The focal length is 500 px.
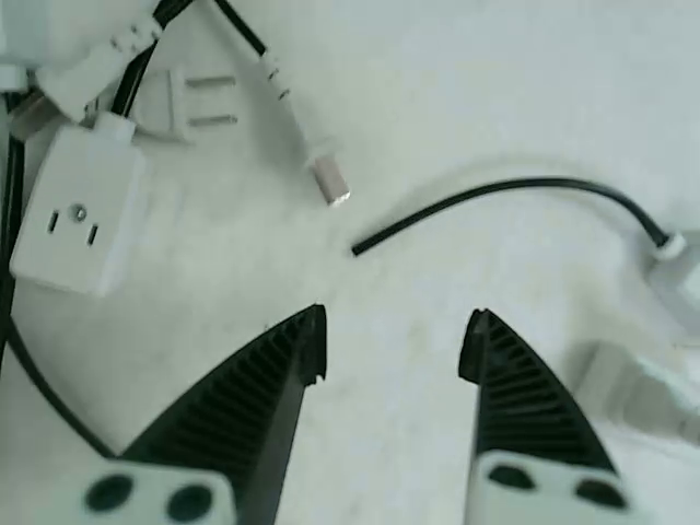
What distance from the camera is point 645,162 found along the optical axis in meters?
0.20

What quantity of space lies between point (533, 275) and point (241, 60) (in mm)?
135

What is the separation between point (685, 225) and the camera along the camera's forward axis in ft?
0.65

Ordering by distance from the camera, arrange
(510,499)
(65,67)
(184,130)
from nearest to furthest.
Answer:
(510,499) → (65,67) → (184,130)

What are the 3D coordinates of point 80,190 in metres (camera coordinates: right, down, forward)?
(-0.084, -0.021, 0.160)

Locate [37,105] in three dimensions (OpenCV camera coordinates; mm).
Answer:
(-96, -47, 156)

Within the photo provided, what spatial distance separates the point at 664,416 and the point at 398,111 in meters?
0.14

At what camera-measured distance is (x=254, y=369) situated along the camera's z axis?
108 millimetres

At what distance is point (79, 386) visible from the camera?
0.18m

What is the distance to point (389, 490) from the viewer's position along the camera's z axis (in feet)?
0.64

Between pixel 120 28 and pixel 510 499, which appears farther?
pixel 120 28

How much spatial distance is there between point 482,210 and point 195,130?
0.11 meters

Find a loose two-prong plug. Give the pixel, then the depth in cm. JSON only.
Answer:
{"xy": [163, 106], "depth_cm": 17.5}

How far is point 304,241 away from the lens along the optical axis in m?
0.18

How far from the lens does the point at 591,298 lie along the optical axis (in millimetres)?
197

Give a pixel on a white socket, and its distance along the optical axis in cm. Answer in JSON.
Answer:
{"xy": [70, 223], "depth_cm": 15.9}

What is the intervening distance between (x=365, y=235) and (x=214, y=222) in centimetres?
5.6

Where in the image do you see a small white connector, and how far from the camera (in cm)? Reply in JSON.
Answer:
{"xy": [321, 174], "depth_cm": 17.8}

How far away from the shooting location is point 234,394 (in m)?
0.10

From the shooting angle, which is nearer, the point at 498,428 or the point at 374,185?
the point at 498,428
